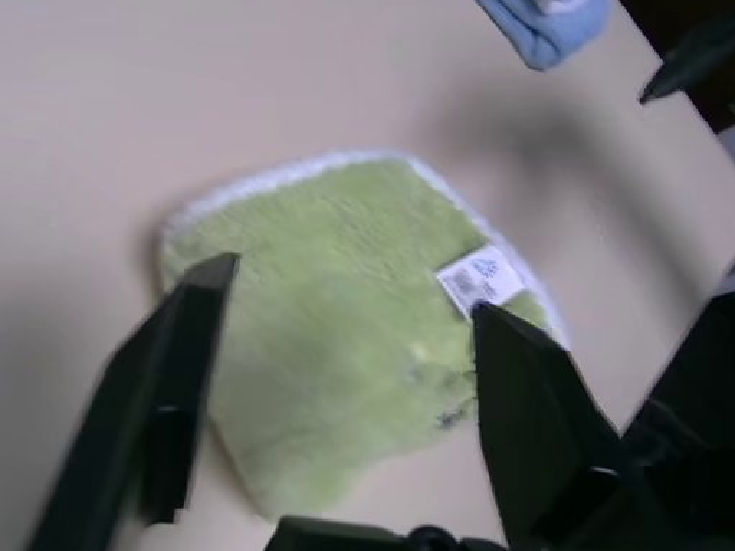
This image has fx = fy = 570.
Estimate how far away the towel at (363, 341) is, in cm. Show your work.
Physical span ≈ 14.0 cm
Edges: (259, 173), (428, 444)
Span in the image = √((428 − 259)² + (444 − 173)²) = 319 px
Depth = focal length × physical span / span in the image = 570 × 14.0 / 319 = 25.0 cm
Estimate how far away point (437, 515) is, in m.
0.25
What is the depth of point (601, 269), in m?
0.38
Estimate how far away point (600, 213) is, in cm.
40.9
